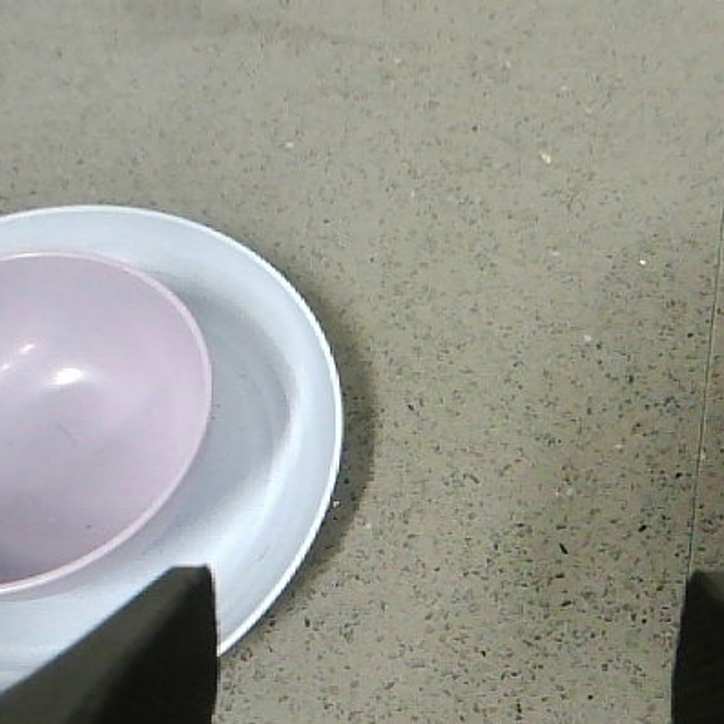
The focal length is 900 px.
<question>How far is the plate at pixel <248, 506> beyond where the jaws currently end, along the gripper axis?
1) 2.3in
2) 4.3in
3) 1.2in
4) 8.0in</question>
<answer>4) 8.0in</answer>
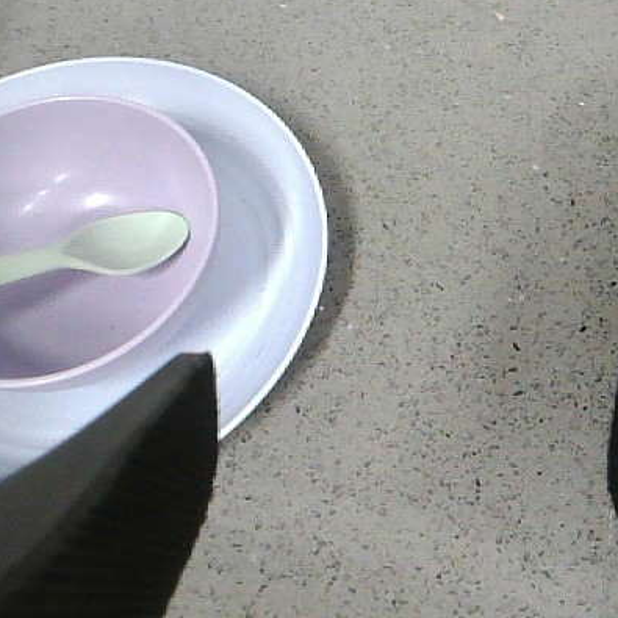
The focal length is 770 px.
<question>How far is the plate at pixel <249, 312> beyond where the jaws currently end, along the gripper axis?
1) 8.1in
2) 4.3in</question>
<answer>1) 8.1in</answer>
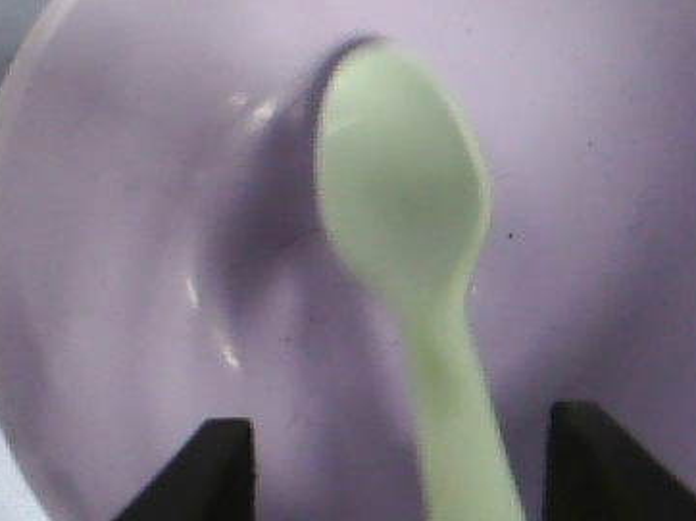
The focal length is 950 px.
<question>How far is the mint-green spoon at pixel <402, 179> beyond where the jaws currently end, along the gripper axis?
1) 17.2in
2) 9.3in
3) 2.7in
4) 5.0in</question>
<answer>3) 2.7in</answer>
